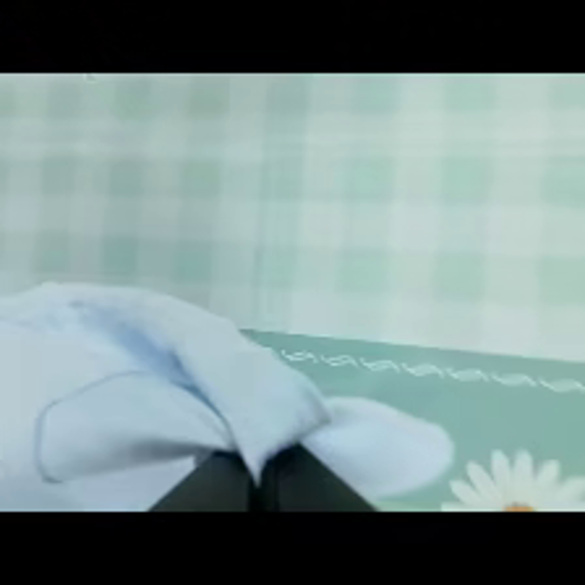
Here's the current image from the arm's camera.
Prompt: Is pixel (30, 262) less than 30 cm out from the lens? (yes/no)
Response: No

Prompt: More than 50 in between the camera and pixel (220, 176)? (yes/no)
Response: No

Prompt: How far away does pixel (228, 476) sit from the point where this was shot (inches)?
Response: Estimated at 6 in.

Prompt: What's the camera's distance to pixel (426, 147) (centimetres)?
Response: Approximately 52 cm.

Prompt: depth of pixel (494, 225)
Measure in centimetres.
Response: It's 50 cm away.

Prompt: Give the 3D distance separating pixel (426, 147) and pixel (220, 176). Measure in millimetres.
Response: I get 190 mm.

